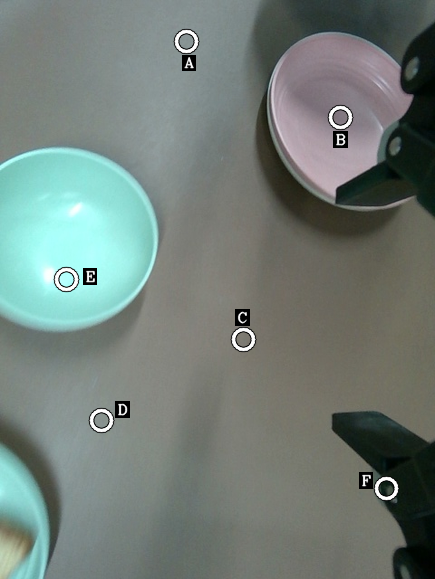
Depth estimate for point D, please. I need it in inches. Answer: approx. 12.0 inches
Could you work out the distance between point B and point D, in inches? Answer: approx. 15.4 inches
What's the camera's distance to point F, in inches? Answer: approx. 4.2 inches
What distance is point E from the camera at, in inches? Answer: approx. 11.6 inches
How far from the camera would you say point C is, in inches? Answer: approx. 13.6 inches
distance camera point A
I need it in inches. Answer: approx. 14.1 inches
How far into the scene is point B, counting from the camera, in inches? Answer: approx. 15.1 inches
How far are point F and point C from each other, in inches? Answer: approx. 9.5 inches
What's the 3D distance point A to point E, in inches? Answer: approx. 10.7 inches
